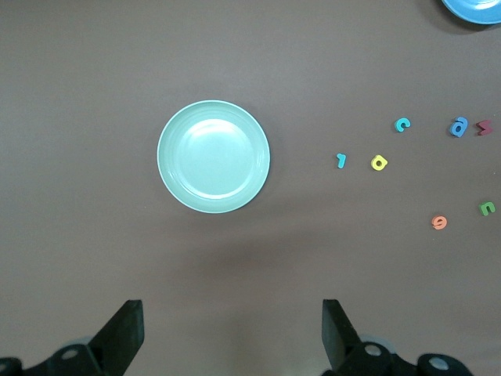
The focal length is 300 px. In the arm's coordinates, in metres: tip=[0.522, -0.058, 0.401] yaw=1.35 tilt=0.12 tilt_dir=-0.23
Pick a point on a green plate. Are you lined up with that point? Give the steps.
Green plate: pixel (214, 157)
Spot straight below the gripper: (247, 181)
Offset right in the picture ≈ -0.059 m
Offset up in the picture ≈ 0.045 m
Picture right, in the arm's axes = (cos(yaw), sin(yaw)) = (cos(1.35), sin(1.35)) = (0.219, 0.976)
Picture up, in the arm's axes = (-sin(yaw), cos(yaw)) = (-0.976, 0.219)
Move = offset right × picture right + offset up × picture up = -0.059 × (0.219, 0.976) + 0.045 × (-0.976, 0.219) = (-0.057, -0.048) m
Target = tip + move = (0.522, -0.058) + (-0.057, -0.048) = (0.465, -0.106) m
Length of the move = √((-0.057)² + (-0.048)²) = 0.075 m
Lined up (within 0.02 m)? 0.075 ≥ 0.02, so no
